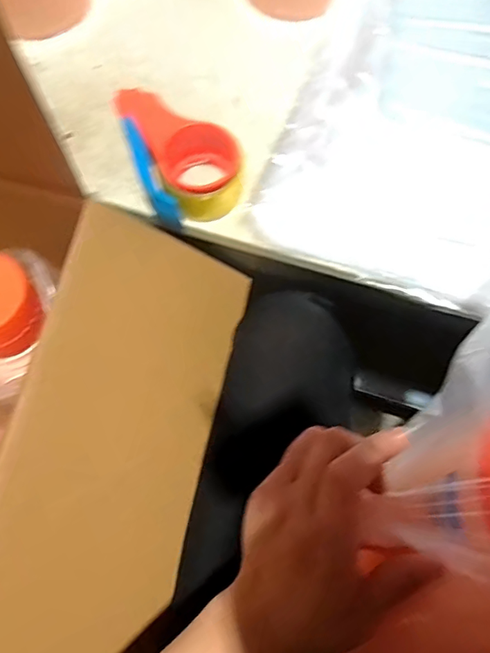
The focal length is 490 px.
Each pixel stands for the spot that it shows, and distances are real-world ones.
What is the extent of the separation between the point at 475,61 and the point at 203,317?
0.420 m

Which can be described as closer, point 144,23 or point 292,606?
point 292,606

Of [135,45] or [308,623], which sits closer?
[308,623]

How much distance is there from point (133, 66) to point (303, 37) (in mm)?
212

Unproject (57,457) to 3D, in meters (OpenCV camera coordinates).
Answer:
(-0.186, 0.130, 0.487)

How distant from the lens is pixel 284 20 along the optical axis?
0.620 meters

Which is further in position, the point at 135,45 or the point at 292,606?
the point at 135,45

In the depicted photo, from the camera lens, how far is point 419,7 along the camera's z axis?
1.879 ft

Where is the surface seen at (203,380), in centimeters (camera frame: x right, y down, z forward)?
(-4.9, 6.4, 57.4)

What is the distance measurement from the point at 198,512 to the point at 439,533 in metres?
0.295

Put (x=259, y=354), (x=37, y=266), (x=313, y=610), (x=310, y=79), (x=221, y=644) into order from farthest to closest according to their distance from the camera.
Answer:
(x=310, y=79), (x=37, y=266), (x=259, y=354), (x=221, y=644), (x=313, y=610)

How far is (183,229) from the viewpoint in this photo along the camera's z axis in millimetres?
529

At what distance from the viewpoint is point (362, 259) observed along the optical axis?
514 millimetres

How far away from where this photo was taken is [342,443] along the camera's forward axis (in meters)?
0.264

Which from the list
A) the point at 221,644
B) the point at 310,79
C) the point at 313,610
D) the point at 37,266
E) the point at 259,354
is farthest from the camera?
the point at 310,79

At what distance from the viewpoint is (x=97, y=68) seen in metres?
0.592

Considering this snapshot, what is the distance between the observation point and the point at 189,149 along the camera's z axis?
501 millimetres

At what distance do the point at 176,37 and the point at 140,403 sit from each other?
1.504 ft

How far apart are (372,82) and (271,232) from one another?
7.74 inches

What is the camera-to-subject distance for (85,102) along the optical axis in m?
0.579

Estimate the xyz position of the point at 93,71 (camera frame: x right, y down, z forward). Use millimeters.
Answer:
(-182, -306, 589)

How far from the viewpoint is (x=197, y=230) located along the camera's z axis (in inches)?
20.68

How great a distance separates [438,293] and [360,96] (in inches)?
8.97
